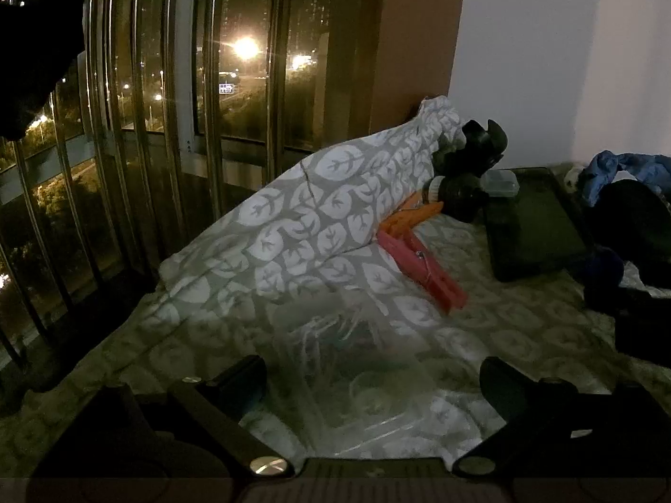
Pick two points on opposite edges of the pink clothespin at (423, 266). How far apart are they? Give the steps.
True size ≈ 1.7 cm
Endpoints: (410, 278), (434, 257)
Apparent size = √((434 − 410)² + (278 − 257)²) = 32 px
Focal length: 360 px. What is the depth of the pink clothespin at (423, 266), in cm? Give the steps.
Distance = focal length × true size / apparent size = 360 × 1.7 / 32 = 19.1 cm
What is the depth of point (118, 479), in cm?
4.7
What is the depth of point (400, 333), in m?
0.157
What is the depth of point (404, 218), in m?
0.226
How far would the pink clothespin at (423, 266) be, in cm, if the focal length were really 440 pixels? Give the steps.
Distance = focal length × true size / apparent size = 440 × 1.7 / 32 = 23.4 cm
